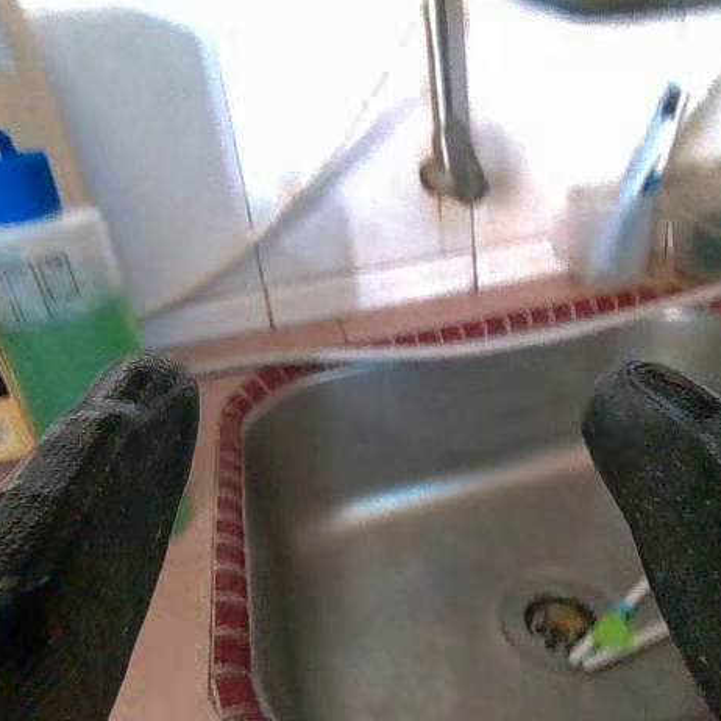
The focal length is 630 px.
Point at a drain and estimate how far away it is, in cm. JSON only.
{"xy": [548, 615], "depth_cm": 44.4}
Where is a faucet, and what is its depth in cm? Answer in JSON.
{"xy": [450, 174], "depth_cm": 46.2}
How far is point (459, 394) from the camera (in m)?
0.507
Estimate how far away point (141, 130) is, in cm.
46.5
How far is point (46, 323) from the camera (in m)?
0.253
